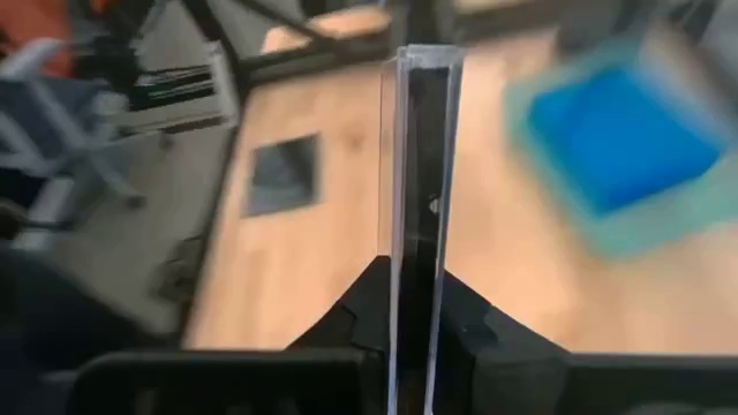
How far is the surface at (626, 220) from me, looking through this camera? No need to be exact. Estimated at 43 cm.
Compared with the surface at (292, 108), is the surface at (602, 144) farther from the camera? no
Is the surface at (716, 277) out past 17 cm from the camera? yes
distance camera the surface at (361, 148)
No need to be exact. That's 59 cm.
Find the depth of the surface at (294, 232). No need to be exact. It's about 54 cm away.
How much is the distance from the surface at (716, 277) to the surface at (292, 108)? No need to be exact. It's about 63 cm.
